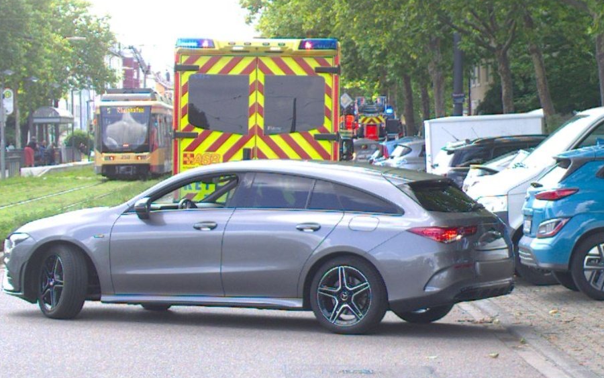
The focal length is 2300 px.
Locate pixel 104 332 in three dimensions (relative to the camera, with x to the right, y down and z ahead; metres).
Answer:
(-1.62, 1.17, 18.95)

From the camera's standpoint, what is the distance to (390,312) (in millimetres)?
19125

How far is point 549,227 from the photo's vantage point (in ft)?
75.6

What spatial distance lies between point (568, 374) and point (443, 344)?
7.69ft

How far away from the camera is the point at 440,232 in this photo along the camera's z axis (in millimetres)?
18953

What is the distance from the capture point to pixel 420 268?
61.9ft

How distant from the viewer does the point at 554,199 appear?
2293cm

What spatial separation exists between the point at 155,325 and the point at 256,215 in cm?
128

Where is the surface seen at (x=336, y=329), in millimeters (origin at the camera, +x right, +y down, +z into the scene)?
(294, 1185, 19473)

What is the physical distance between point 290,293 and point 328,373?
368 centimetres

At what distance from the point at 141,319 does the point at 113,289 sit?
51 cm

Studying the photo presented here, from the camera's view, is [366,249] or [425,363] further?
[366,249]

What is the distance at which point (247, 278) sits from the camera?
19.5 m

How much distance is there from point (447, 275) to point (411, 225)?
0.52 m

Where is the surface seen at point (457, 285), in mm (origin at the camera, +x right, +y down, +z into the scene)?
(1274, 785, 18827)

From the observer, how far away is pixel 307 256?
1929cm

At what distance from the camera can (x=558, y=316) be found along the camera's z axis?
2083cm

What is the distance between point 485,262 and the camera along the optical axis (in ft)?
62.1

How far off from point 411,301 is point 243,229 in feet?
5.36
